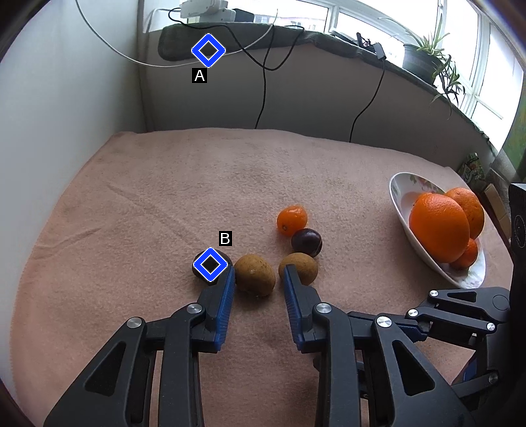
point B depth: 12.4 centimetres
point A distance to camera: 28.2 centimetres
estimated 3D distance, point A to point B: 39.8 centimetres
